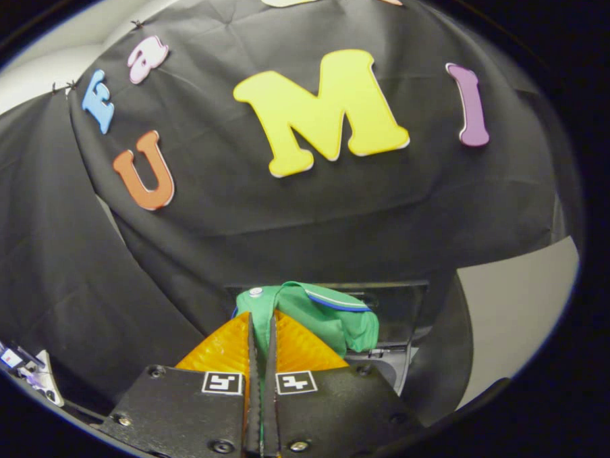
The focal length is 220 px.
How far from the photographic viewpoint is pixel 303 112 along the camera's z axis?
435 mm

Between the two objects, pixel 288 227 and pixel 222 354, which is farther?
pixel 288 227

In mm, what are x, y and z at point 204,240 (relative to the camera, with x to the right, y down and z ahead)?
(-348, 46, 703)

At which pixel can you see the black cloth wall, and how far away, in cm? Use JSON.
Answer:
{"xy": [245, 210], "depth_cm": 61.4}

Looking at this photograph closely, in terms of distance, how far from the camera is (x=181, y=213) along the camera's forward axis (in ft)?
2.14

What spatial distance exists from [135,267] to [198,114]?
2.649 ft

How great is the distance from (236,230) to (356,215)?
0.37m

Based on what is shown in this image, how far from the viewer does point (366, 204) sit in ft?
1.84

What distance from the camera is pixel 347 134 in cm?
45.6

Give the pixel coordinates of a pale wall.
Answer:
(515, 304)

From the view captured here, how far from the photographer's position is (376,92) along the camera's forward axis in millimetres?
384

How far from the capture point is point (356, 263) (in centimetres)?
66.9

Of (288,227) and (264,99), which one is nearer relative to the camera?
(264,99)

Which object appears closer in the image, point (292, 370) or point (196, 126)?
point (292, 370)

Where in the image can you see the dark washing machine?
(397, 311)

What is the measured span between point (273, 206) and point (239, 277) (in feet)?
1.24

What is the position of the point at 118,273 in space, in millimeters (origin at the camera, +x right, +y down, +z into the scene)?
(-808, 237, 677)

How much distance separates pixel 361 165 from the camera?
50.2 cm

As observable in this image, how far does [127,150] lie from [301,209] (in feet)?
2.25

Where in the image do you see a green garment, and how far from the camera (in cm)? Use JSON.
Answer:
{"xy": [322, 315], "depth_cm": 14.6}

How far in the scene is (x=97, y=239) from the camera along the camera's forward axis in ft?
2.01
